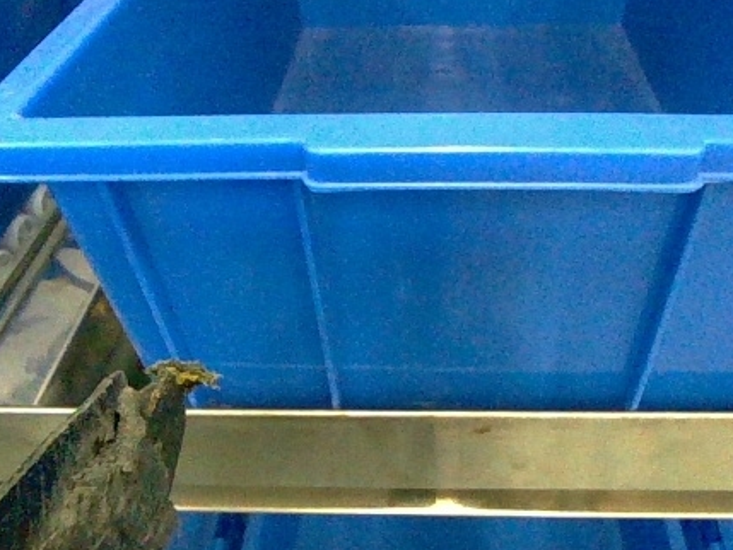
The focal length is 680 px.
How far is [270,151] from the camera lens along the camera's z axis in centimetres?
20.6

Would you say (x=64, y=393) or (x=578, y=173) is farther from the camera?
(x=64, y=393)

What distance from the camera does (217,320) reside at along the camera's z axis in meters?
0.28

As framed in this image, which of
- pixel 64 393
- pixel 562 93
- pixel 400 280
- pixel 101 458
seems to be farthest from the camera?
pixel 562 93

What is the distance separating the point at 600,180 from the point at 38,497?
6.62 inches

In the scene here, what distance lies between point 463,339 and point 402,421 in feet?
0.14

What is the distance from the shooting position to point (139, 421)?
89 mm

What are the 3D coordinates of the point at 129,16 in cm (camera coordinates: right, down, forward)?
(-10.6, -11.6, 30.8)

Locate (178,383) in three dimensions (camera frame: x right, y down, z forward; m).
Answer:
(-0.027, 0.016, 0.102)

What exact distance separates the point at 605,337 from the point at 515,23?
0.46 metres

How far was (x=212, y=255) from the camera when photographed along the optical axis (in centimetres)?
25.4

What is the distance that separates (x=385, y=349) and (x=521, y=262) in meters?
0.07

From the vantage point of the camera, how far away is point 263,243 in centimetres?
24.5

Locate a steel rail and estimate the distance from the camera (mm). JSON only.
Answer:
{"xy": [474, 453], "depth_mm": 293}

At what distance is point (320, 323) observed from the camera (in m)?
0.27

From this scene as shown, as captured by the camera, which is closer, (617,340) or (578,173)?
(578,173)

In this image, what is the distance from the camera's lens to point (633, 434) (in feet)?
0.90

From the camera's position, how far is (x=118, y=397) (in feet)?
0.29
